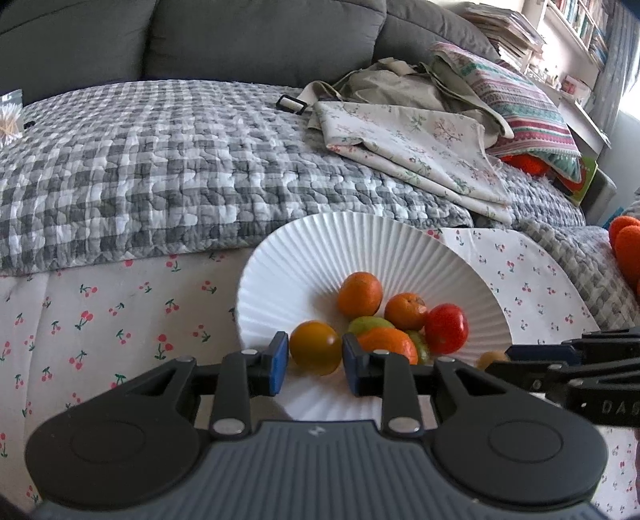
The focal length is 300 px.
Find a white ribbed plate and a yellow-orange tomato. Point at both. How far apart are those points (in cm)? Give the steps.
White ribbed plate: pixel (292, 279), depth ≈ 21.9 cm
Yellow-orange tomato: pixel (314, 343), depth ≈ 14.5 cm
Offset across the image ≈ 3.4 cm
Depth offset = 21.9 − 14.5 = 7.4 cm
Distance = √(offset across the image² + depth offset²) = √(3.4² + 7.4²) = 8.1 cm
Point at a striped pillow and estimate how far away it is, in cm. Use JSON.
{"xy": [541, 132], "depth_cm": 44.3}
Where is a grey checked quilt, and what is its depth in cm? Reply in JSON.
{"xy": [141, 169], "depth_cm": 22.6}
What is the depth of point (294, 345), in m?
0.148
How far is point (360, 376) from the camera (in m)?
0.099
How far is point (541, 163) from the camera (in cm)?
54.8
